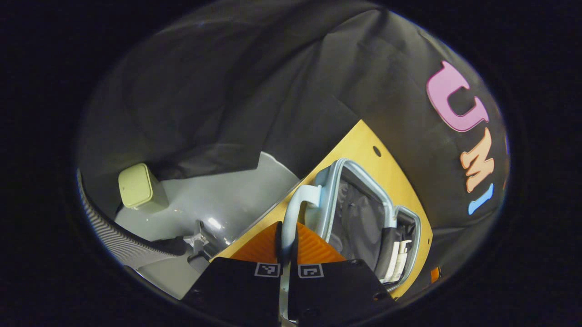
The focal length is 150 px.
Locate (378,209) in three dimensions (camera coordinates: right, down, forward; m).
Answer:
(0.193, 0.107, 0.263)

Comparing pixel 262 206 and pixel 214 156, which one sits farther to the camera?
pixel 262 206

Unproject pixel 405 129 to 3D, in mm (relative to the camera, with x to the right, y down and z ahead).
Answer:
(489, -179, 461)

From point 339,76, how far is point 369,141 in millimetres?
342

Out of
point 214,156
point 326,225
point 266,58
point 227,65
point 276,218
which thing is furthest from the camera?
point 214,156

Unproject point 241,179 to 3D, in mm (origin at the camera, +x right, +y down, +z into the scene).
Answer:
(-323, 101, 910)

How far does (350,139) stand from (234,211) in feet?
2.500

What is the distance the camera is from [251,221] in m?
0.813

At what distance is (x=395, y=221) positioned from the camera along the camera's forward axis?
242mm

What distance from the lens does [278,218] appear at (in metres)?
0.194

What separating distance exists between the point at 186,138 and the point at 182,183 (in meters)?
0.423

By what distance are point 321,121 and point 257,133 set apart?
339 millimetres

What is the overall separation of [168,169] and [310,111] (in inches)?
32.74

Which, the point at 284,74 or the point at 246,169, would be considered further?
the point at 246,169

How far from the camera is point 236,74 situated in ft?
1.156

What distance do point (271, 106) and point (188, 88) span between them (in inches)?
15.70

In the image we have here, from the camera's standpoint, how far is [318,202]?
0.582 ft

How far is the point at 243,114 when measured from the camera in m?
0.572

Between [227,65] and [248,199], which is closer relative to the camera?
[227,65]

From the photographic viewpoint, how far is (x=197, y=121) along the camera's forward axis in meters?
0.431

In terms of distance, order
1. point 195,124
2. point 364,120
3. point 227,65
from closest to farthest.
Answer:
1. point 227,65
2. point 195,124
3. point 364,120

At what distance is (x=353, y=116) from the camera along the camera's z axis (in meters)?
0.590

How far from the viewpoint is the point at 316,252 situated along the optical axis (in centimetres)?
8.5
